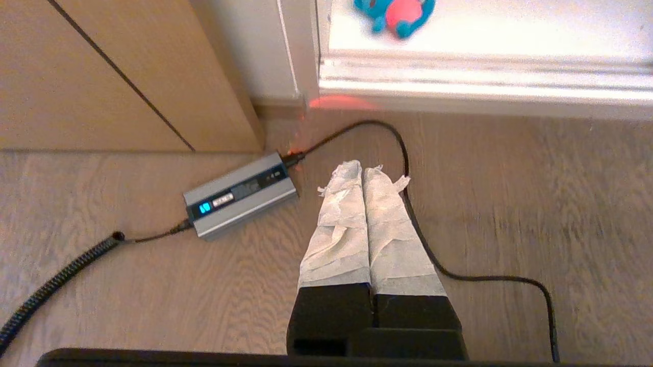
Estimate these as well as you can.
**Of the point at (36, 62) and the point at (309, 118), which lies nearer to the camera? Reply in plain English.**
Closer: the point at (36, 62)

**Judging from the image, how far is the point at (503, 160) from the point at (309, 118), in m? Reply in plain English.**
About 0.453 m apart.

**Is the gap between the camera and the point at (123, 258) smaller than 0.4 m? Return a boolean.**
False

